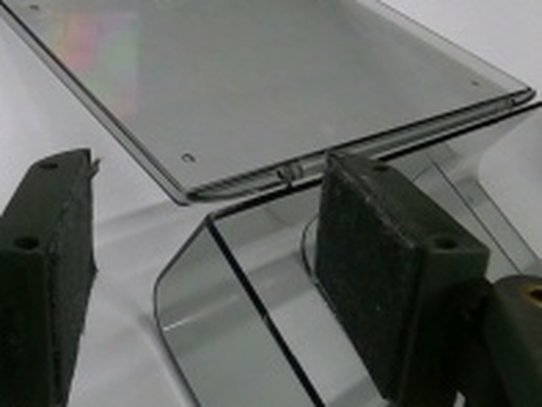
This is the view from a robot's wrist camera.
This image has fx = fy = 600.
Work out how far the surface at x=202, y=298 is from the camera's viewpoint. Roughly 141 millimeters from the viewpoint.
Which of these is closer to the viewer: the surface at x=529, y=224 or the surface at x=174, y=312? Should be the surface at x=174, y=312.
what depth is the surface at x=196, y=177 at It's roughly 145 millimeters from the lens.
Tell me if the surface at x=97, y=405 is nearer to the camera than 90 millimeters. nope
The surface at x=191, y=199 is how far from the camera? It's about 138 millimeters away.
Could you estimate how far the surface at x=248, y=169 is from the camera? I'd estimate 155 millimeters.
